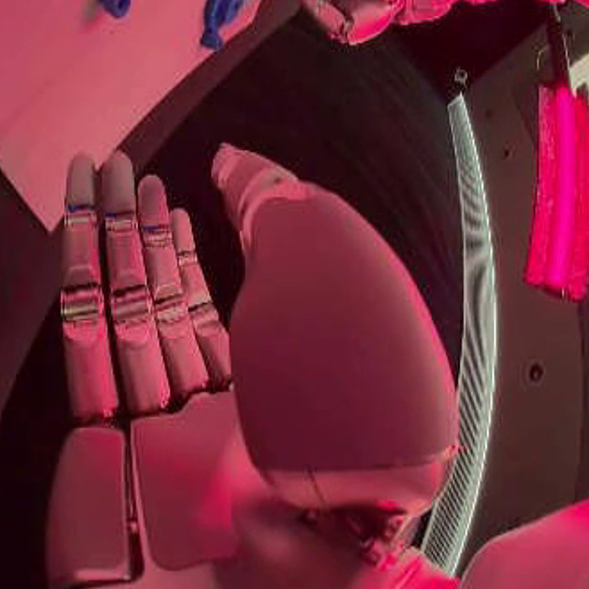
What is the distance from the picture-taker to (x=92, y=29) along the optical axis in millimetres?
65

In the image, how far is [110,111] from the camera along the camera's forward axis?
0.13 meters

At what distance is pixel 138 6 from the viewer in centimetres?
8.5

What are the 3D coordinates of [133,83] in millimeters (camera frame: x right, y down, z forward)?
(-131, -139, 135)

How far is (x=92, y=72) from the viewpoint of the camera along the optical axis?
86 millimetres

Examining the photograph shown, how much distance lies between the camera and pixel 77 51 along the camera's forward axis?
65 millimetres

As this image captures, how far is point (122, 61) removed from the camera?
107mm

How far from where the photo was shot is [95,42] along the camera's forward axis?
73 millimetres

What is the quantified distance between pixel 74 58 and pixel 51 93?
2.1 centimetres

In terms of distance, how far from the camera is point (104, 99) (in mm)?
114

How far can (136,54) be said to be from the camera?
117 millimetres

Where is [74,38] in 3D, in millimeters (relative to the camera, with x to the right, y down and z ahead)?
(-111, -103, 57)

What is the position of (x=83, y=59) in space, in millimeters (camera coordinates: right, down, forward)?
(-119, -106, 73)

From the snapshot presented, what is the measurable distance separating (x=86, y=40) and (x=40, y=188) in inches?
3.45
